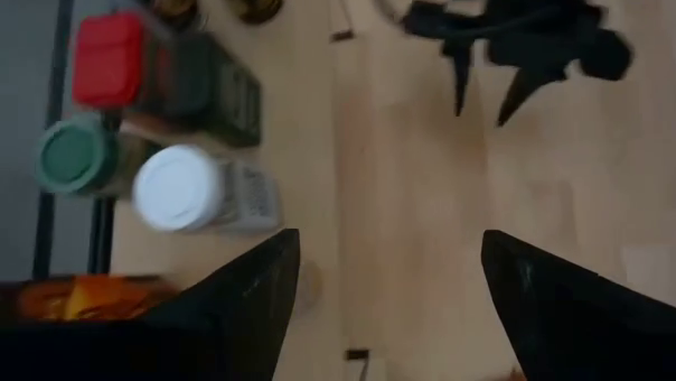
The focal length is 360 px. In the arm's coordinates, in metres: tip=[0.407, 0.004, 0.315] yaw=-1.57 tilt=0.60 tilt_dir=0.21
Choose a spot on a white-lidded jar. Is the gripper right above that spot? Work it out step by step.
White-lidded jar: at (199, 191)
Going straight down, the gripper lands at: (408, 263)
Offset right in the picture ≈ -0.100 m
Offset up in the picture ≈ 0.031 m
Picture right, in the arm's axes = (cos(yaw), sin(yaw)) = (cos(-1.57), sin(-1.57)) = (0.001, -1.000)
Picture up, in the arm's axes = (-sin(yaw), cos(yaw)) = (1.000, 0.001)
Move = offset right · picture right + offset up · picture up = -0.100 · (0.001, -1.000) + 0.031 · (1.000, 0.001) = (0.031, 0.100) m
Goal = tip + move = (0.407, 0.004) + (0.031, 0.100) = (0.438, 0.104) m
Distance to move = √(0.031² + 0.100²) = 0.105 m
Lined up (within 0.02 m)? 0.105 ≥ 0.02, so no
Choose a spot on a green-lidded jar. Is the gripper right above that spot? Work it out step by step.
Green-lidded jar: at (91, 157)
Going straight down, the gripper lands at: (408, 263)
Offset right in the picture ≈ -0.167 m
Offset up in the picture ≈ 0.051 m
Picture right, in the arm's axes = (cos(yaw), sin(yaw)) = (cos(-1.57), sin(-1.57)) = (0.001, -1.000)
Picture up, in the arm's axes = (-sin(yaw), cos(yaw)) = (1.000, 0.001)
Move = offset right · picture right + offset up · picture up = -0.167 · (0.001, -1.000) + 0.051 · (1.000, 0.001) = (0.051, 0.167) m
Goal = tip + move = (0.407, 0.004) + (0.051, 0.167) = (0.458, 0.171) m
Distance to move = √(0.051² + 0.167²) = 0.175 m
Lined up (within 0.02 m)? 0.175 ≥ 0.02, so no
